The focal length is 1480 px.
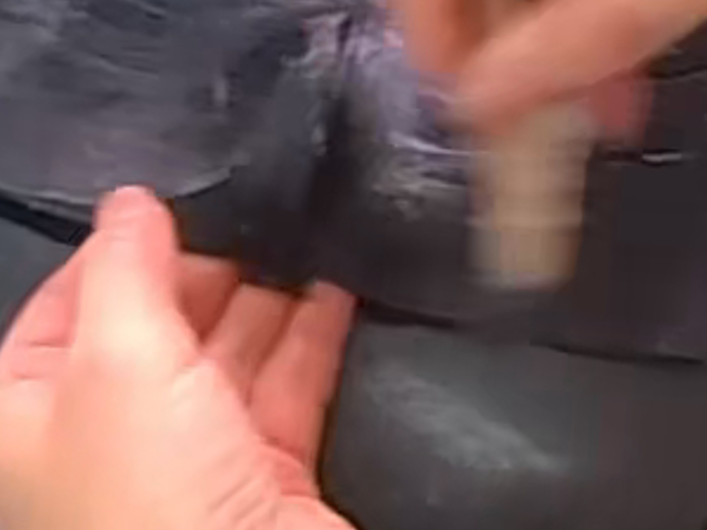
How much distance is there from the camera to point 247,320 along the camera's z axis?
12.34 inches

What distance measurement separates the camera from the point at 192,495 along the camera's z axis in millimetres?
238

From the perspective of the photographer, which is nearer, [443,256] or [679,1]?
[679,1]

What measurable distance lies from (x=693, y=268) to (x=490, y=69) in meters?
0.089

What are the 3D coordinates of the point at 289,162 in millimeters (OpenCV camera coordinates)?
(-14, -22, 317)

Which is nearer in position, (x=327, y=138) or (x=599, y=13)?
(x=599, y=13)

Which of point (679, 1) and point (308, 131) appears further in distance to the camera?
point (308, 131)

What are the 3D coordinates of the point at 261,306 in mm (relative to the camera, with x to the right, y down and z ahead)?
(-19, 9, 315)

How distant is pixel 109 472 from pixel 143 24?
0.138 m

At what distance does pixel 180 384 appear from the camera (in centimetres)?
24.8

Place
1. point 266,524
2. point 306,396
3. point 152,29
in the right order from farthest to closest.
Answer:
point 152,29
point 306,396
point 266,524

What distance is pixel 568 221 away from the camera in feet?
1.010

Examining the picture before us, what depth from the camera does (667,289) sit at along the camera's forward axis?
32.2 centimetres

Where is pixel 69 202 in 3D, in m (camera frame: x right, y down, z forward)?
(-0.061, -0.014, 0.320)

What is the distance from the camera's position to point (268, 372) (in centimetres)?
31.0

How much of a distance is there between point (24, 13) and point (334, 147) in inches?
3.16

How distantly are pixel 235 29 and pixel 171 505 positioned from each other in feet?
0.454

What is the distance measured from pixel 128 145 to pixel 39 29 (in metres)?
0.038

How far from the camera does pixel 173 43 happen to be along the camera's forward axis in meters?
0.339

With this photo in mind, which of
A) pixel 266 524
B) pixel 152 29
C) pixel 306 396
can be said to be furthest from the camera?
pixel 152 29

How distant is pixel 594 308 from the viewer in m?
0.320

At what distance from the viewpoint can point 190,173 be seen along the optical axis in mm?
321

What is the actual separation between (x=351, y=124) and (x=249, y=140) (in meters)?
0.022
